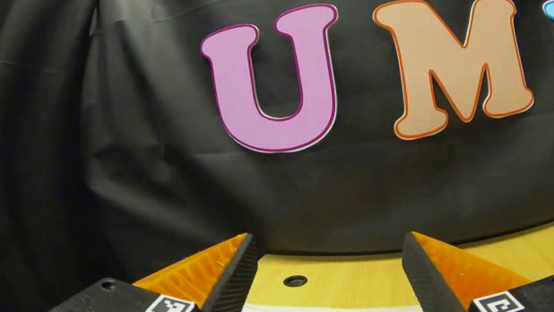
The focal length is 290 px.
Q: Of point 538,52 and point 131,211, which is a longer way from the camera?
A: Point 131,211.
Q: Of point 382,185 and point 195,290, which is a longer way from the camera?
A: Point 382,185.
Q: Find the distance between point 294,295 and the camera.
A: About 20.4 inches.
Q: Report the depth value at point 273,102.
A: About 22.5 inches.
